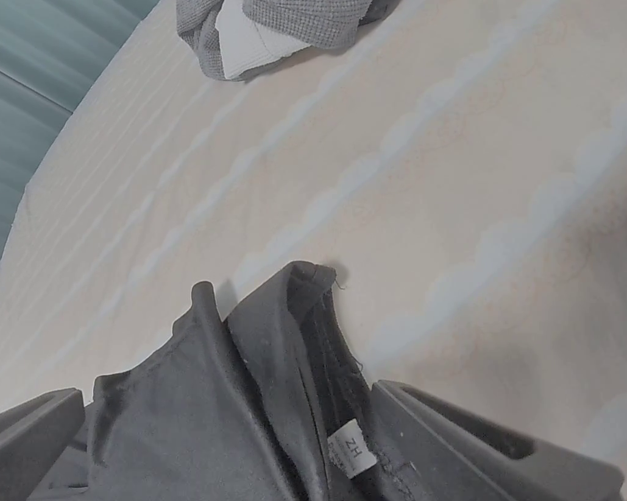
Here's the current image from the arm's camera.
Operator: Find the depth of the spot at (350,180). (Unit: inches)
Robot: The camera is 6.7 inches from the spot at (350,180).
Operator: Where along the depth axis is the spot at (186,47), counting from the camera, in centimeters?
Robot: Estimated at 39.8 centimeters.
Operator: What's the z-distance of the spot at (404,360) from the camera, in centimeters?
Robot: Depth: 12.7 centimeters.
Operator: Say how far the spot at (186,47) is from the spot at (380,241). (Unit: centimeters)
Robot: Estimated: 44.7 centimeters.
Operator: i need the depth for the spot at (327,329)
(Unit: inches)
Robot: Estimated at 5.6 inches.
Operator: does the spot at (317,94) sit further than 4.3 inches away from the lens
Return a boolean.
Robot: true
